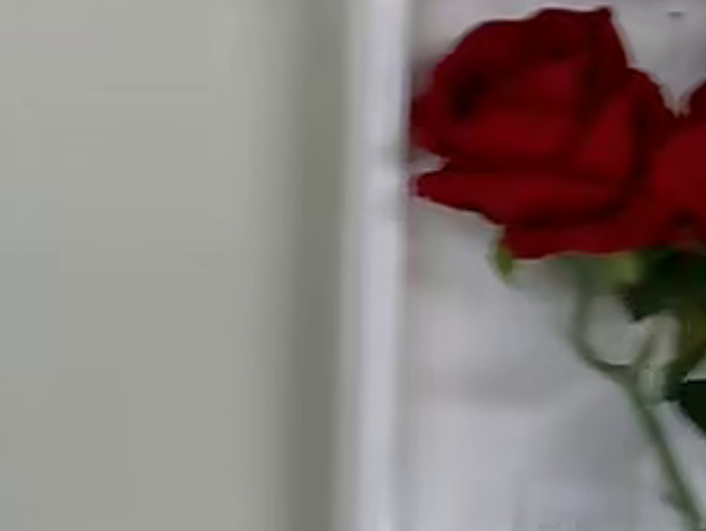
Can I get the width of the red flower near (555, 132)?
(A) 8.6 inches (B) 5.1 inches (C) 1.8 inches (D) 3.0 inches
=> D
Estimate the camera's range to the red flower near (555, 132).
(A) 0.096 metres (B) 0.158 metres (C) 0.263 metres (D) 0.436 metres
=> C
